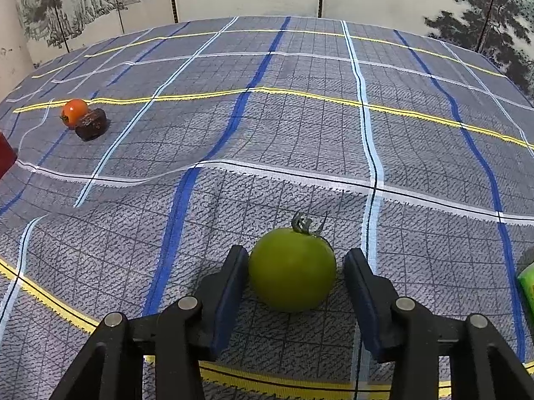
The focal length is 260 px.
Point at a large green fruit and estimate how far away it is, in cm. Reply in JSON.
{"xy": [292, 266], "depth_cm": 9.6}
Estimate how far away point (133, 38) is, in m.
0.399
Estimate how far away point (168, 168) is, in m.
0.163
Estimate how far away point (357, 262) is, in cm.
10.0
